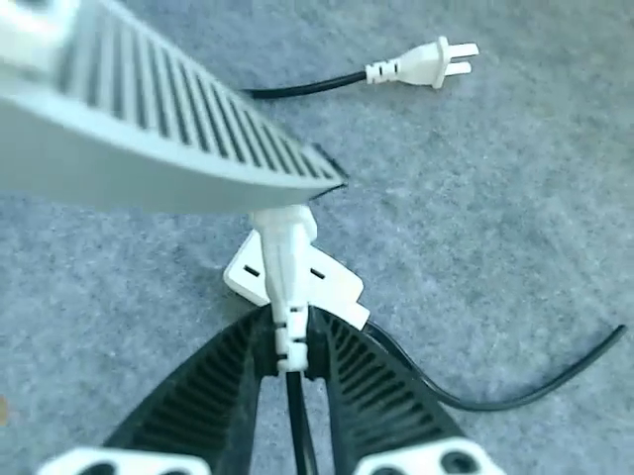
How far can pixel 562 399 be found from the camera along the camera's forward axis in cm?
17.6

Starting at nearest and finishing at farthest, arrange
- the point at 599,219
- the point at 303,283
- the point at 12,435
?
the point at 303,283, the point at 12,435, the point at 599,219

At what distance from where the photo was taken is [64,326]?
0.175 m

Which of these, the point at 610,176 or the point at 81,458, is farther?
the point at 610,176

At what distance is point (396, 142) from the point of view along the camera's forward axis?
206 millimetres

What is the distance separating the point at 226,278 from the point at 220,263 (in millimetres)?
15

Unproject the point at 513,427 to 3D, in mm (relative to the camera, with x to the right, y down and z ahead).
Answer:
(71, 73, 172)

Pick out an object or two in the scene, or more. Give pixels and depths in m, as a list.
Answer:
- white outlet socket (327, 286): 0.169 m
- white two-prong plug (283, 258): 0.112 m

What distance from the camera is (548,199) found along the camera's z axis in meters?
0.201

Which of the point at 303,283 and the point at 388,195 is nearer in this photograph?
the point at 303,283

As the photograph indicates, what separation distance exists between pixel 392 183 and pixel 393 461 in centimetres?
13.8

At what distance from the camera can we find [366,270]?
187mm

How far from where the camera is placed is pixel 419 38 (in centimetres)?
22.4

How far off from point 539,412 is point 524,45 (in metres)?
0.174

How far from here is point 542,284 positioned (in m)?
0.189

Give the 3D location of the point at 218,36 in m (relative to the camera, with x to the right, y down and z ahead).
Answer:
(-0.053, -0.097, 0.216)

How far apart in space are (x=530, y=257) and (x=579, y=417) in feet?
0.213

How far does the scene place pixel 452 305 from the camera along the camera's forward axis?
0.184 m
